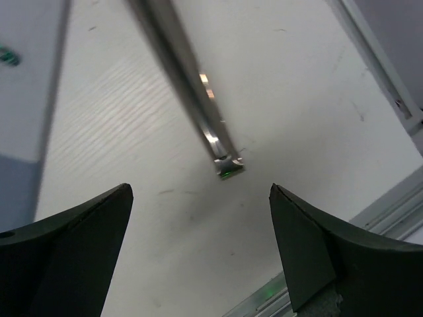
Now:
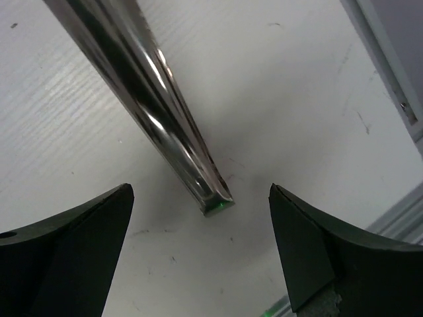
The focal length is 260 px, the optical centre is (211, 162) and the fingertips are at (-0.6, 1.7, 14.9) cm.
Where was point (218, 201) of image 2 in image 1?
[231, 165]
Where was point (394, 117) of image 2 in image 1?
[386, 108]
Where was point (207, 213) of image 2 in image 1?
[222, 176]
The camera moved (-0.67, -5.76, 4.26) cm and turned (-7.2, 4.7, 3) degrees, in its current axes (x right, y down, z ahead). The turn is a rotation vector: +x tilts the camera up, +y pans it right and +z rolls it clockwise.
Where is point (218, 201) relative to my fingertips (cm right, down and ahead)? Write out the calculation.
In image 1: (231, 165)
Lens distortion: small
Corrected for the turn = (231, 165) rotated by (7.2, -4.7, -3) degrees = (209, 132)
Disparity in y = 132 - 201 = -69 px
Pixels from centre = 132 - 162 = -30 px
Depth = (focal length * move down - pixels from centre * move ahead) / disparity = (260 * (-5.76) - (-30) * 4.26) / (-69) = (-1497.6 - (-127.8)) / (-69) = -1369.8 / (-69) = 19.9 cm
Right of the camera = (x - centre x) * depth / focal length = (218 - 211) * 19.9 / 260 = 0.5 cm
Down from the camera = (y - centre y) * depth / focal length = (201 - 162) * 19.9 / 260 = 3.0 cm
Offset = (right, down, depth) - fingertips = (0.5, 3.0, 19.9) - (-0.6, 1.7, 14.9) = (1.1, 1.3, 5.0) cm
If I closed now, would that point be between the fingertips? no
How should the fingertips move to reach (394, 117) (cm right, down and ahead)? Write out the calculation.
In image 1: (386, 108)
Lens distortion: small
Corrected for the turn = (386, 108) rotated by (7.2, -4.7, -3) degrees = (358, 68)
Disparity in y = 68 - 117 = -49 px
Pixels from centre = 68 - 162 = -94 px
Depth = (focal length * move down - pixels from centre * move ahead) / disparity = (260 * (-5.76) - (-94) * 4.26) / (-49) = (-1497.6 - (-400.44)) / (-49) = -1097.16 / (-49) = 22.4 cm
Right of the camera ~ 16.0 cm
Down from the camera ~ -4.0 cm
Offset = (right, down, depth) - fingertips = (16.0, -4.0, 22.4) - (-0.6, 1.7, 14.9) = (16.6, -5.7, 7.5) cm
If I closed now, would that point be between the fingertips? no
